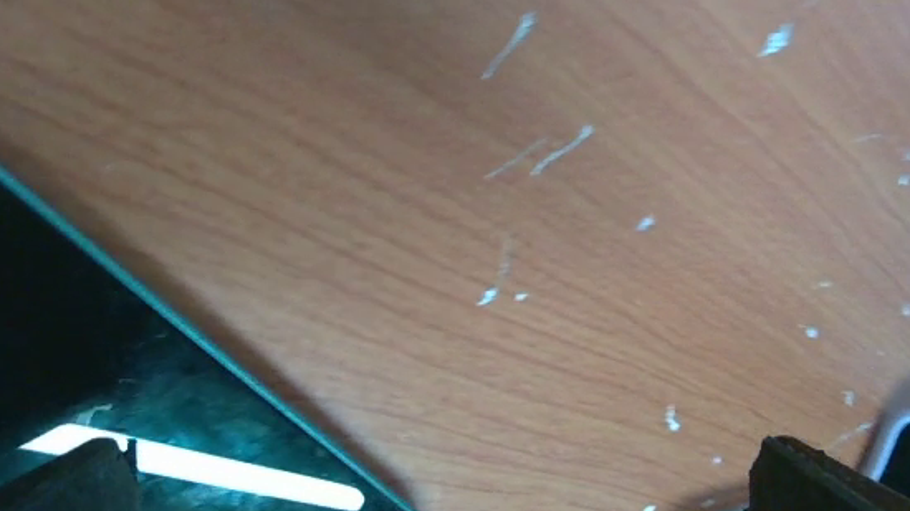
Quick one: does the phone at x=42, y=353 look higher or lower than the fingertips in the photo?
higher
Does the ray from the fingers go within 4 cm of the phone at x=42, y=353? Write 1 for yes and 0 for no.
0
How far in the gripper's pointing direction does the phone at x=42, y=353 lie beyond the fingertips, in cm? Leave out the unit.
1.5
